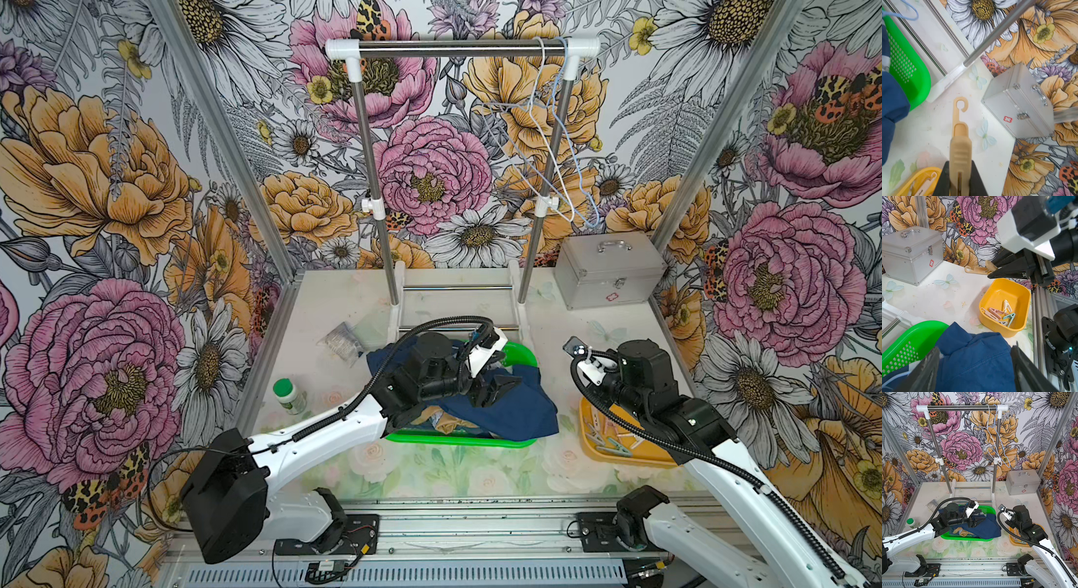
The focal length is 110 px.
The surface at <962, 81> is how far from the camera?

17.7 inches

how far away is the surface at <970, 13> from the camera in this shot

19.9 inches

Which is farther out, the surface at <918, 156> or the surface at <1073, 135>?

the surface at <1073, 135>

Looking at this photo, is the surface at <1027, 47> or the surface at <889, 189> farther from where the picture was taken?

the surface at <1027, 47>

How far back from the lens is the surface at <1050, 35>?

18.2 inches

